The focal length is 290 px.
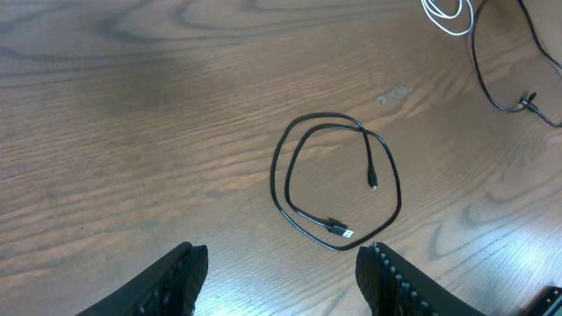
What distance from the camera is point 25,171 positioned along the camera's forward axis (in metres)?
0.293

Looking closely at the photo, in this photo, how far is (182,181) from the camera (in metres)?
0.343

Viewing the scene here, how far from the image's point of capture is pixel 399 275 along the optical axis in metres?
0.071

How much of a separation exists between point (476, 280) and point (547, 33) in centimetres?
63.6

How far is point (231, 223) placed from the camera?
0.352 m

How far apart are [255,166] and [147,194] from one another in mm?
133

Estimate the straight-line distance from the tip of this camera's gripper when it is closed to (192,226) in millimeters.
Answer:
268

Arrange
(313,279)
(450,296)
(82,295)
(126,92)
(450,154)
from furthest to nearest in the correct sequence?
(450,154) → (313,279) → (126,92) → (82,295) → (450,296)

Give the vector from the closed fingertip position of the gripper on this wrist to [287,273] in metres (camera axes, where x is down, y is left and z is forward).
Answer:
(0.113, -0.007, 0.267)

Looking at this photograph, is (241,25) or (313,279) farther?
(241,25)

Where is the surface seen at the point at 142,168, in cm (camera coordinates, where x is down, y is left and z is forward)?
(1.3, 16.4, 33.1)

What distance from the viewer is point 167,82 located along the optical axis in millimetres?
360

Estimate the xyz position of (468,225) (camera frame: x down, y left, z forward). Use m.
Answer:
(0.113, -0.314, 0.479)

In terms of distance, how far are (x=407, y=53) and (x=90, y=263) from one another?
56.6 cm

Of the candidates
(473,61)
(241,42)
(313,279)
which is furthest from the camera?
(473,61)

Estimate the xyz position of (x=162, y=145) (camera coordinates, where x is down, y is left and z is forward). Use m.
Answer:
(-0.016, 0.146, 0.343)

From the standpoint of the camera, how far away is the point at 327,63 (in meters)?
0.450

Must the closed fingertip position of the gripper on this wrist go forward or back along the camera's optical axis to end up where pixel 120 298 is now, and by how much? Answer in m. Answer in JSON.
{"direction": "back", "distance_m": 0.036}

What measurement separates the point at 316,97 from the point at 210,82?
156mm

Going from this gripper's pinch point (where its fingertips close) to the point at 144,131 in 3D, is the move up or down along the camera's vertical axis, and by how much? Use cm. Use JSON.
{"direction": "up", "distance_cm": 6.6}

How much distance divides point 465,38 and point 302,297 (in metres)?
0.592

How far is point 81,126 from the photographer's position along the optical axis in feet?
1.045

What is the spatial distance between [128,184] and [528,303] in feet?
2.161

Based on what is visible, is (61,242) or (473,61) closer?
(61,242)

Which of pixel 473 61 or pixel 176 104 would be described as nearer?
pixel 176 104

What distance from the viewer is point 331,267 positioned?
383 millimetres

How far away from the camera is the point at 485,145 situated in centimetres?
53.4
